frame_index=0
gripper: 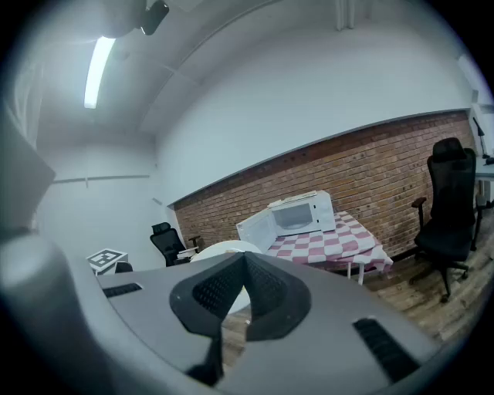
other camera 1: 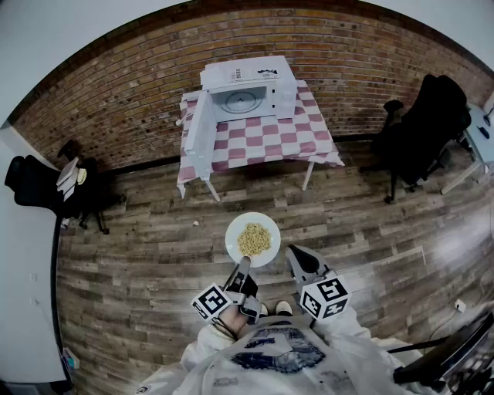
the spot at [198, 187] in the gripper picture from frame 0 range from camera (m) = 1.57
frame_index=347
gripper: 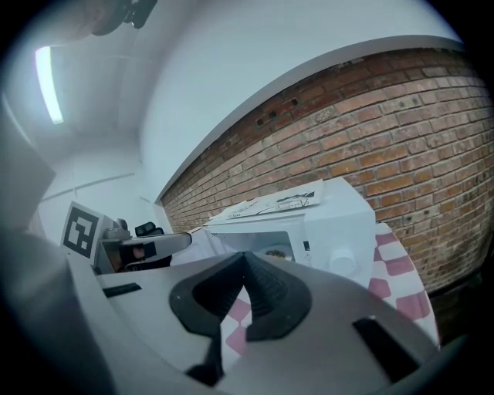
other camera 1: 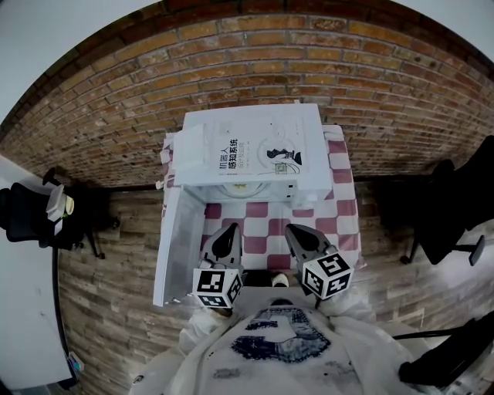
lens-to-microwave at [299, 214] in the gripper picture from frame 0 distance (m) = 0.79
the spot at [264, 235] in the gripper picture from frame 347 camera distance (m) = 0.57
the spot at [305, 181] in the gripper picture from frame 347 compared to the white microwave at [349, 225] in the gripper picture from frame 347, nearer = white microwave at [349, 225] in the gripper picture from frame 347
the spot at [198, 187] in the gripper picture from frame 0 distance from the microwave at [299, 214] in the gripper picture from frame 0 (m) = 1.35
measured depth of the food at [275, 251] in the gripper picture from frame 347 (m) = 0.42
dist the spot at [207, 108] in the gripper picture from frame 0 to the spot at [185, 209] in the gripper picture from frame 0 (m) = 1.72
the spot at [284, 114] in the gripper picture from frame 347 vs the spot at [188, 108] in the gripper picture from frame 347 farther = spot at [188, 108] in the gripper picture from frame 347
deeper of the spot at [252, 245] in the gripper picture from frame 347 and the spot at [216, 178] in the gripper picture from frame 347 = spot at [216, 178] in the gripper picture from frame 347
